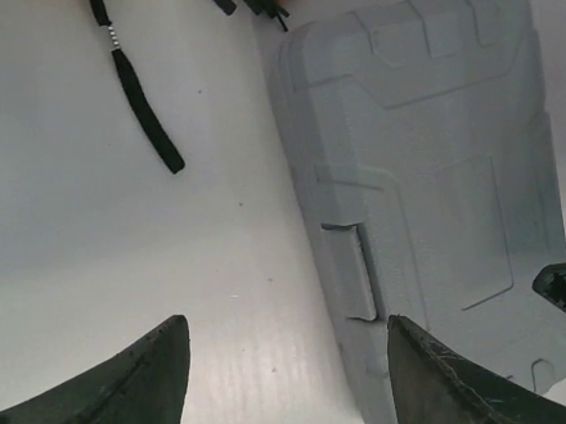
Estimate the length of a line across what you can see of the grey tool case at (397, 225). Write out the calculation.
Actual span ≈ 12.1 cm
Edge pixels: (312, 248), (556, 183)
Span in the image = √((556 − 312)² + (248 − 183)²) = 253 px
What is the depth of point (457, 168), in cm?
21.1
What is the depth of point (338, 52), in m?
0.183
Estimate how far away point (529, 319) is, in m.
0.239
